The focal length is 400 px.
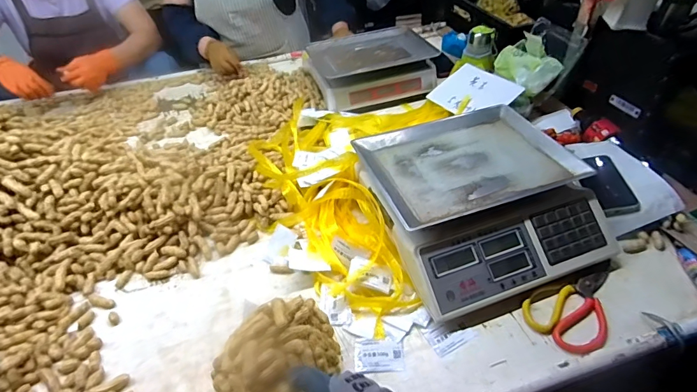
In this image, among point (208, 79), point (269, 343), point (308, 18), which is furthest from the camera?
point (308, 18)

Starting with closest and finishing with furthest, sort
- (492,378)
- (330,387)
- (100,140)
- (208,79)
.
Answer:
(330,387)
(492,378)
(100,140)
(208,79)

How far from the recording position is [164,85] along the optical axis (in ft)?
4.088

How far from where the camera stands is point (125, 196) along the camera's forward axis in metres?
0.764

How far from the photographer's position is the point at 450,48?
4.160ft

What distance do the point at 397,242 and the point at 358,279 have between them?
0.088 m

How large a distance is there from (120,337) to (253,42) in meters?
0.947

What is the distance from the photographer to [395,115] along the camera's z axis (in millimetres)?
1018

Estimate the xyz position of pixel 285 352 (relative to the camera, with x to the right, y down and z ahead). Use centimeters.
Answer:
(-7.5, 18.8, 48.2)

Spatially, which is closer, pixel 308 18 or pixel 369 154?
pixel 369 154

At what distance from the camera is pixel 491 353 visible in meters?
0.577

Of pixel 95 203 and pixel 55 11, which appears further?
pixel 55 11

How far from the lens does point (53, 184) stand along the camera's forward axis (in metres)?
0.750

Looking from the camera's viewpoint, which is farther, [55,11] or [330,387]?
[55,11]

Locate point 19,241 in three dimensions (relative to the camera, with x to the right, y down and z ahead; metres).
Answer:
(-0.577, 0.080, 0.705)

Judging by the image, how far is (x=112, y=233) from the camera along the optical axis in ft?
2.455

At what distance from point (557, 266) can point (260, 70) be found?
998 mm

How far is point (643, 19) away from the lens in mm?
823

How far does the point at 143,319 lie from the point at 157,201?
220 mm

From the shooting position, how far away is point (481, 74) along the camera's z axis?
3.322ft

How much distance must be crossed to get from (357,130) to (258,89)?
1.104 ft

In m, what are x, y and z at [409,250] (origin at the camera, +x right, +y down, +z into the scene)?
(0.094, 0.084, 0.621)

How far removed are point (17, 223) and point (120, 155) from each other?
0.717 ft
